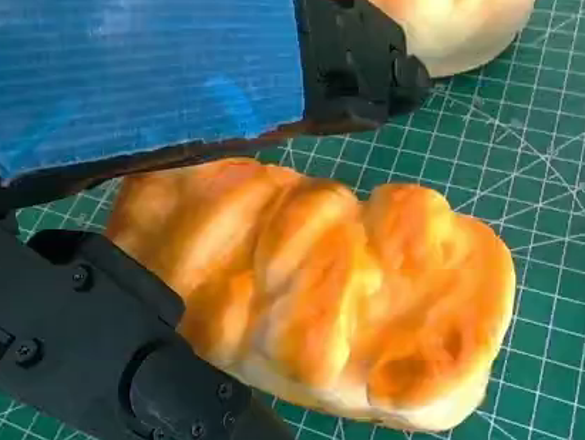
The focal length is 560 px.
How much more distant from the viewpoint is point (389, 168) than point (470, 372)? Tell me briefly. About 7.2 cm further away.
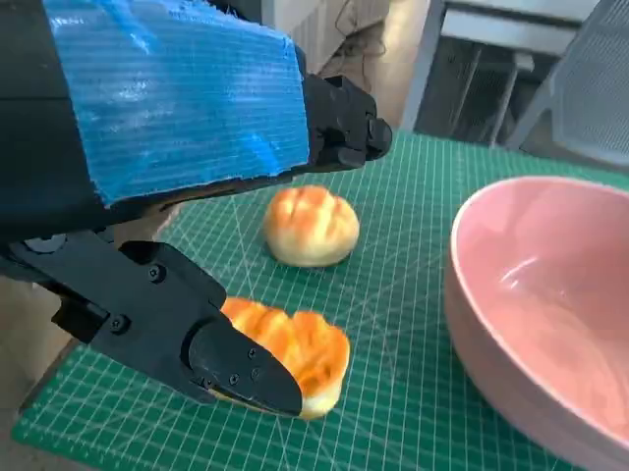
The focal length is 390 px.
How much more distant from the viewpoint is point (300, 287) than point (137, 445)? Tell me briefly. About 8.9 cm further away.
